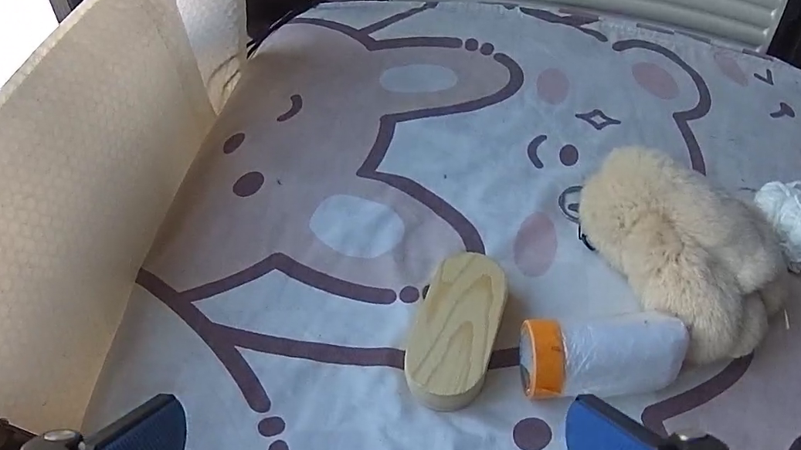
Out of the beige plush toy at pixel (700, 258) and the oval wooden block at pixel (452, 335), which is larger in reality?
beige plush toy
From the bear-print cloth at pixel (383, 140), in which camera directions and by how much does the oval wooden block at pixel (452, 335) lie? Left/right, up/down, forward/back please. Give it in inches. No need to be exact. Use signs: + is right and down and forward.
(1, 5, -4)
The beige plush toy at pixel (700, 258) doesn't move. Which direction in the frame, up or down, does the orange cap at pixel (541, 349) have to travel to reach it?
up
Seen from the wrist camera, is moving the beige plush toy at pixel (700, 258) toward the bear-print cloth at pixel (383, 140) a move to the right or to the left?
left
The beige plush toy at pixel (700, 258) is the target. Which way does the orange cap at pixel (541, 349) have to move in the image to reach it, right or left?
right
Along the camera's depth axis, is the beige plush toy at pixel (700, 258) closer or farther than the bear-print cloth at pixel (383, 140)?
closer
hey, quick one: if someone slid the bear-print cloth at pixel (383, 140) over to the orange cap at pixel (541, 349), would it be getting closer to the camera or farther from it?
closer
